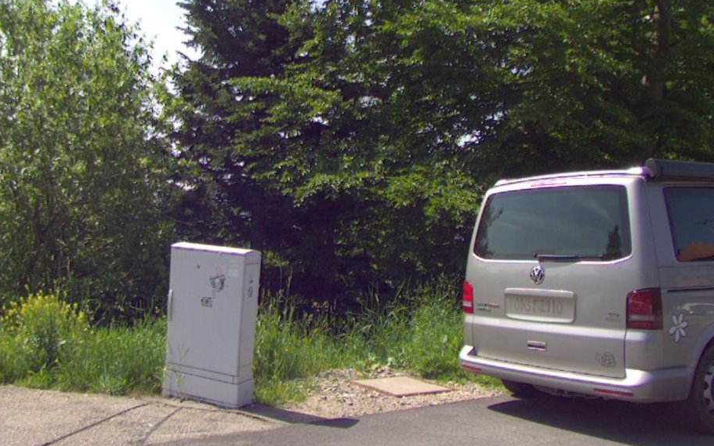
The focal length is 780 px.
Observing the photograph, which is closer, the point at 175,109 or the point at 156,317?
the point at 156,317

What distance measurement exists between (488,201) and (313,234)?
7055 millimetres

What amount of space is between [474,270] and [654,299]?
1.53 m

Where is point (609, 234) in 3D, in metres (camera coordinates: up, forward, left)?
(-0.08, 6.23, -1.84)

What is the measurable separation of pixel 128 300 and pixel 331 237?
13.9 ft

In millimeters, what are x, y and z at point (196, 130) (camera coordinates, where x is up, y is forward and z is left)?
(1628, 13894, 2925)

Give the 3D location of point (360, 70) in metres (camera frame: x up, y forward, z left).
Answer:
(2.99, 16.07, -0.04)

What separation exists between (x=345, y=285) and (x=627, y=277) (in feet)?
32.8

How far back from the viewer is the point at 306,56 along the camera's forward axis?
44.3 feet

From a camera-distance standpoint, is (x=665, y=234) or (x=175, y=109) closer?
(x=665, y=234)

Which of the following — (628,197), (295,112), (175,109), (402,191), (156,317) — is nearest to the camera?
(628,197)

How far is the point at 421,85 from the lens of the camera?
11749 millimetres

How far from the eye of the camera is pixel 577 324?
6.29 meters

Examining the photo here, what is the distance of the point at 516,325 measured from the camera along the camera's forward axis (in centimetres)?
665

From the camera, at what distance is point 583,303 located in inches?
243

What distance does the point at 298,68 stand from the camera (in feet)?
43.3

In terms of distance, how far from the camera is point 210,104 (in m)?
14.1

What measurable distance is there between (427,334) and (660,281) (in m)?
3.40

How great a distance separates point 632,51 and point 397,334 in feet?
19.4

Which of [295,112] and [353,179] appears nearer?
[353,179]

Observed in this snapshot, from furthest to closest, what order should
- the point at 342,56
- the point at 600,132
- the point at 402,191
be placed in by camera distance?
1. the point at 342,56
2. the point at 600,132
3. the point at 402,191

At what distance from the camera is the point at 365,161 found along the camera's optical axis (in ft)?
37.1

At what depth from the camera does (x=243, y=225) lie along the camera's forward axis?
1523cm
